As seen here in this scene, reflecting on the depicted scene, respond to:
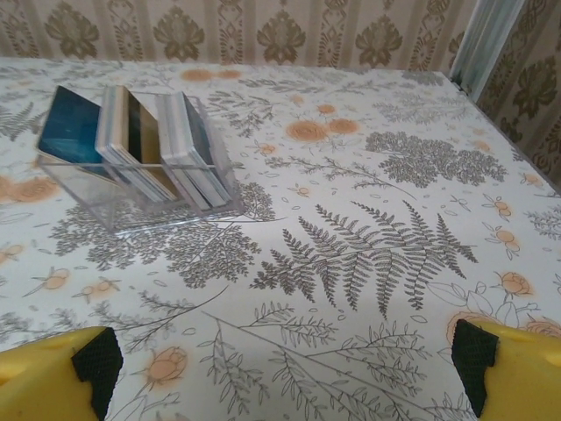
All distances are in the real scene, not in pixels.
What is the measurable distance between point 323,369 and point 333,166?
0.590 ft

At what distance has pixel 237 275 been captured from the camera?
218 millimetres

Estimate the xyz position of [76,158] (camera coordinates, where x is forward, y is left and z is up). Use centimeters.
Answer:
(20.8, 12.6, 3.2)

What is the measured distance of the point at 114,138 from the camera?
0.669ft

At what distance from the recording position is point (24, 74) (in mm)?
406

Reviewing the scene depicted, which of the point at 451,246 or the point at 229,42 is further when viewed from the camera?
the point at 229,42

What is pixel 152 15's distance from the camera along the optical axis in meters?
0.448

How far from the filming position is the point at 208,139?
250 mm

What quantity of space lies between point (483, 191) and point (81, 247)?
31.8cm

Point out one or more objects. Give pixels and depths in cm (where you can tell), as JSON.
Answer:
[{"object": "clear slotted stand", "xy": [131, 210]}, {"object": "credit cards", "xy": [140, 132], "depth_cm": 23.7}]

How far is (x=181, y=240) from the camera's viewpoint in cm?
23.6

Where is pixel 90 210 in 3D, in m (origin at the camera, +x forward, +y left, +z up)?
(0.217, 0.123, 0.000)

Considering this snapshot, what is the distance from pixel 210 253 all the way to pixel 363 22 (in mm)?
409

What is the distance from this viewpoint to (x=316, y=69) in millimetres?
464

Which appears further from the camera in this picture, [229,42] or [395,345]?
[229,42]

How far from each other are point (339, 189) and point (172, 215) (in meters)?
0.134

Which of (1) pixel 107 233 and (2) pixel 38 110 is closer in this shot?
(1) pixel 107 233

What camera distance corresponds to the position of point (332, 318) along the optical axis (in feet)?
0.655
